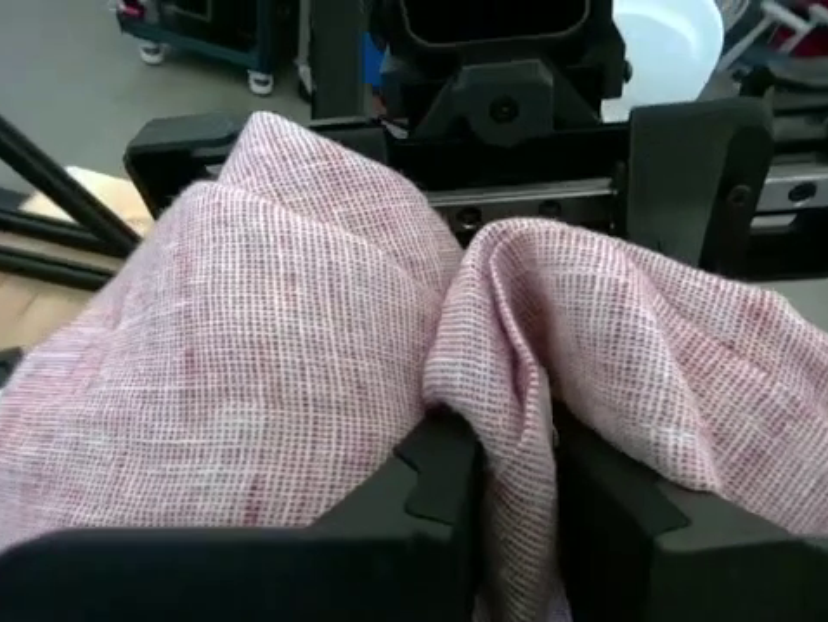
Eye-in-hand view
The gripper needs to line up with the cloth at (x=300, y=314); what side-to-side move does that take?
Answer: About 3.5 cm to the left, I think.
